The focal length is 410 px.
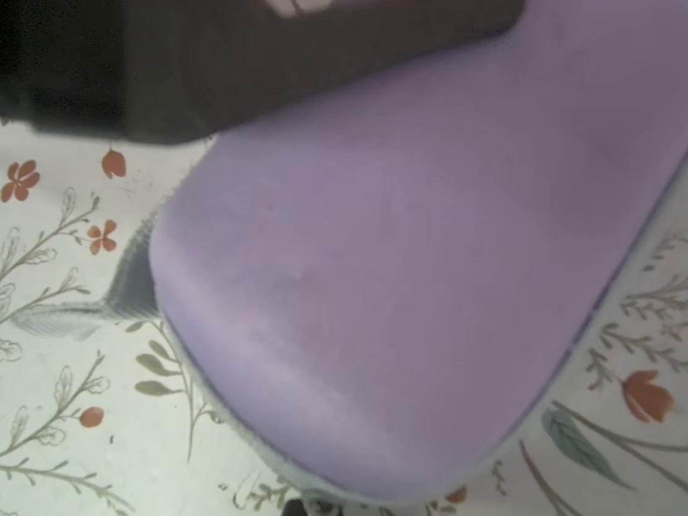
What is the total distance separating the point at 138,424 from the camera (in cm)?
11.6

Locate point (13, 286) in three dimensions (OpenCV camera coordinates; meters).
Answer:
(-0.117, 0.009, 0.136)

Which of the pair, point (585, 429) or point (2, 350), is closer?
point (585, 429)

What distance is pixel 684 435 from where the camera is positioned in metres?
0.103

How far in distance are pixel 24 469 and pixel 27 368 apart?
29mm

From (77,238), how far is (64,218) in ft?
0.033

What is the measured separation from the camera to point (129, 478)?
11.2cm

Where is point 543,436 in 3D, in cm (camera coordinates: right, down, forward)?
(5.0, 4.2, 10.5)

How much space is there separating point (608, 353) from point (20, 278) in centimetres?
18.4

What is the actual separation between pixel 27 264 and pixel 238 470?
4.04 inches

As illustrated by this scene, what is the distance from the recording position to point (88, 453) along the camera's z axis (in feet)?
0.377

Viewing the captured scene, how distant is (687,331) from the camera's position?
11.1 cm

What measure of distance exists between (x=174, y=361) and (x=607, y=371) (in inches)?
4.72

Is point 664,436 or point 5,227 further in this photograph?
point 5,227

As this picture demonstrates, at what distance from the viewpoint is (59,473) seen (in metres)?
0.114

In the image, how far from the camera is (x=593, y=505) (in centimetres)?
9.9

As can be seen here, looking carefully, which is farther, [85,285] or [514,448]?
[85,285]

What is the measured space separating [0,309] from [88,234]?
0.039 meters

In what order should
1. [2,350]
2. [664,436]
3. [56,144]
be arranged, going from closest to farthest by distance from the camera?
[664,436] → [2,350] → [56,144]

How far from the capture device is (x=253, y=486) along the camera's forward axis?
0.108 meters

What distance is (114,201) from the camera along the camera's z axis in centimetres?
14.2

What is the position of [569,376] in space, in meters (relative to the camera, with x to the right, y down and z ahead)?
(0.057, 0.029, 0.109)

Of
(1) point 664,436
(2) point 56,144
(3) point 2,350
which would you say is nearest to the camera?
(1) point 664,436
